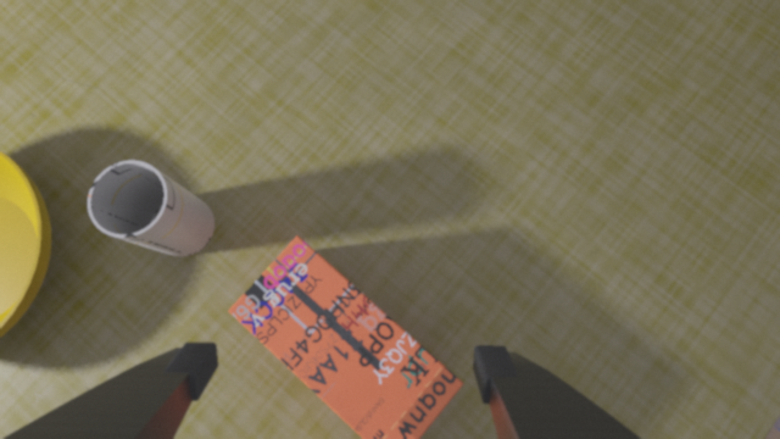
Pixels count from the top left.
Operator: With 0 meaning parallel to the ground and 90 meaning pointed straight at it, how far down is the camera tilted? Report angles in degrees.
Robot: 78
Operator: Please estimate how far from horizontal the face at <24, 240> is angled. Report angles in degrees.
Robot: 0
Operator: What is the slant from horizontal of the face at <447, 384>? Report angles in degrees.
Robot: 0
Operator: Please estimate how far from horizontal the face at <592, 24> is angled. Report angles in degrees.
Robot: 0
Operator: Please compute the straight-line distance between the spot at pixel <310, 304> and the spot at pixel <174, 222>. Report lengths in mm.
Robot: 86
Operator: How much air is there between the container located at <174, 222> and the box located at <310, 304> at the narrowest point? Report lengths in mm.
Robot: 53
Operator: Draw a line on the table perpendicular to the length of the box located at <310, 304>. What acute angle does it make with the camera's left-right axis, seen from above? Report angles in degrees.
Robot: 45
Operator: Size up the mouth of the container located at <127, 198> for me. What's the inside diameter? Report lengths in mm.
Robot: 38
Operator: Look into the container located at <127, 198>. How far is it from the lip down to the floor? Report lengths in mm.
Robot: 64
